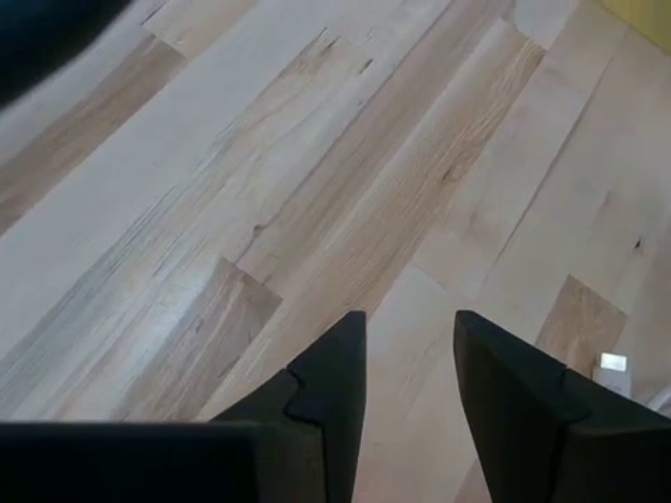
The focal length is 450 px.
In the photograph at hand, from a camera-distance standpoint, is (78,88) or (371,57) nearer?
(78,88)

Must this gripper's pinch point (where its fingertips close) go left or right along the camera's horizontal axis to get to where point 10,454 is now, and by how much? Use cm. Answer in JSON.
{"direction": "left", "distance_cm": 4.4}

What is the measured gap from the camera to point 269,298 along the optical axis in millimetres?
245

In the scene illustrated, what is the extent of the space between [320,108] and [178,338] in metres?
0.159

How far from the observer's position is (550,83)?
316 millimetres

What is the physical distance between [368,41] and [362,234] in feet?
0.453

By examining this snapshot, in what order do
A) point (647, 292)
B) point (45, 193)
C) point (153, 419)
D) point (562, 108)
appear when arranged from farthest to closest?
point (562, 108), point (647, 292), point (45, 193), point (153, 419)

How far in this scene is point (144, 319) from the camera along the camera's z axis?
0.770 ft

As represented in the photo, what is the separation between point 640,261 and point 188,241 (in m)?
0.282

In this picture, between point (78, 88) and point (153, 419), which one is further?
point (78, 88)

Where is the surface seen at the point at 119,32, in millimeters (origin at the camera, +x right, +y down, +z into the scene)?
(-128, -131, 281)

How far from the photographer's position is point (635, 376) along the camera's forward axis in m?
0.258

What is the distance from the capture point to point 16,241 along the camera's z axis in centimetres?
23.8

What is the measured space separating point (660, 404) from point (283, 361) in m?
0.219

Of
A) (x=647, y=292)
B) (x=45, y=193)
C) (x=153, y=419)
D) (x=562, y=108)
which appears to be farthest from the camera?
(x=562, y=108)

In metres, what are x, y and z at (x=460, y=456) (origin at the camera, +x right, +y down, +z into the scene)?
(0.066, 0.108, 0.233)

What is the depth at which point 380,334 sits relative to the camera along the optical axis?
9.71 inches

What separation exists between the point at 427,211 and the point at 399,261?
38 millimetres

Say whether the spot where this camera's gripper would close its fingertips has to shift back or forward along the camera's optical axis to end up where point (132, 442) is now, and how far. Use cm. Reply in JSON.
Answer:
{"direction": "back", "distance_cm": 7.2}

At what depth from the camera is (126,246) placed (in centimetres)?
24.4

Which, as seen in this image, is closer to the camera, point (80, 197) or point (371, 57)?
point (80, 197)

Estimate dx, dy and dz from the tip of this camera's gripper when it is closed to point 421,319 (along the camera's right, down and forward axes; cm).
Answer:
(3.0, 1.8, 14.4)

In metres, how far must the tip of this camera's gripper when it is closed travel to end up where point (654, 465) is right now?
0.069

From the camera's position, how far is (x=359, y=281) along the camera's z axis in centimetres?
25.4

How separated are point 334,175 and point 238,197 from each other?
0.188 feet

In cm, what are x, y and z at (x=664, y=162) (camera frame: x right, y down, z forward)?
(23.9, -6.5, 30.9)

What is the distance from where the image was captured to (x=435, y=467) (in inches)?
9.04
